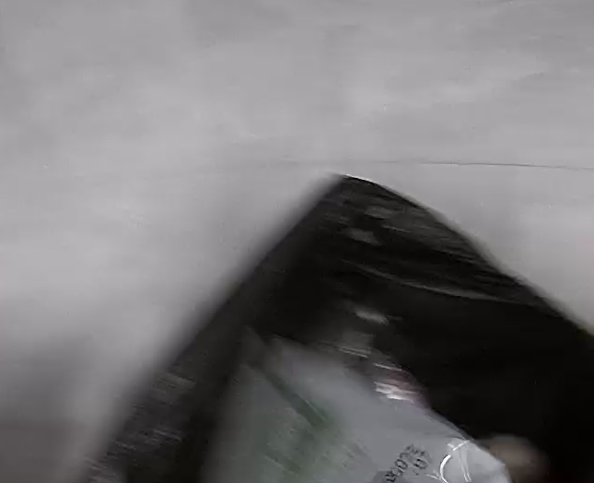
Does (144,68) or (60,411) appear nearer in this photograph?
(60,411)

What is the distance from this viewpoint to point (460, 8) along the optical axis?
3.391 feet

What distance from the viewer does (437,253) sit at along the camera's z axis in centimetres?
43.9

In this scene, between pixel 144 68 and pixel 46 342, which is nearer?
pixel 46 342

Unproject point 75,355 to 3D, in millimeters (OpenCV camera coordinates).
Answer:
(-272, 133, 649)

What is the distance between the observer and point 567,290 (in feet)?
2.229

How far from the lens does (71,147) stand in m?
0.854

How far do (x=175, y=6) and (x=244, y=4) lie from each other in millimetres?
138

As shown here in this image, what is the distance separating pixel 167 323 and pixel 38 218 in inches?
11.02

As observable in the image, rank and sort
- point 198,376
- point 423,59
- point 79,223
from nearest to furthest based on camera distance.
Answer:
point 198,376 → point 79,223 → point 423,59

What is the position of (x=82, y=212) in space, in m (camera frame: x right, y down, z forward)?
(-0.303, -0.050, 0.775)

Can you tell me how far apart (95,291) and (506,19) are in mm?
902

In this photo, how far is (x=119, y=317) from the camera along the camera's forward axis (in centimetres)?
67.7

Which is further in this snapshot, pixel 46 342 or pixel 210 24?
pixel 210 24

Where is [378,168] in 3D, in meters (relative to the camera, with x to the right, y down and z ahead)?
(0.114, -0.106, 0.799)

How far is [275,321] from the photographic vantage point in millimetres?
443

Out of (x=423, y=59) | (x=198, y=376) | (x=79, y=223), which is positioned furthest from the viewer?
(x=423, y=59)

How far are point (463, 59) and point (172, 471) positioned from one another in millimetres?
838

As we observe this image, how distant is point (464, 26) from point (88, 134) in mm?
698

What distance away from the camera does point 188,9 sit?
105.4 centimetres

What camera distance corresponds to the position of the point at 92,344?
65.8 cm

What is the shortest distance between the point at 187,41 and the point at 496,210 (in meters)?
0.611

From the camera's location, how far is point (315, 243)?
0.466 meters
